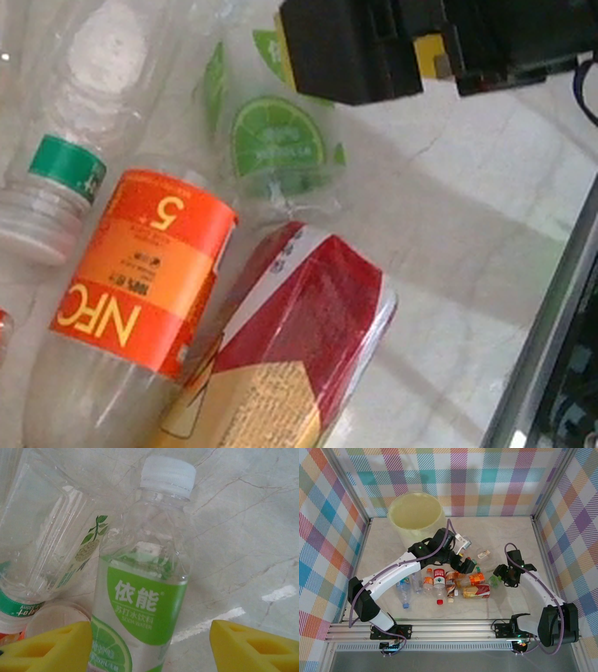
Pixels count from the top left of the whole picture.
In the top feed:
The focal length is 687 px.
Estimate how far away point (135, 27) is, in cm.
36.3
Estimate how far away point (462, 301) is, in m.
0.402
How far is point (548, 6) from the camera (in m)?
0.227
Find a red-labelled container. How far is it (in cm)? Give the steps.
Position in the image: (278, 393)
Edge pixels: (210, 357), (329, 431)
Apparent size = √((329 - 210)² + (431 - 357)²) = 140 px
True size ≈ 5.8 cm
Distance = focal length × true size / apparent size = 687 × 5.8 / 140 = 28.5 cm
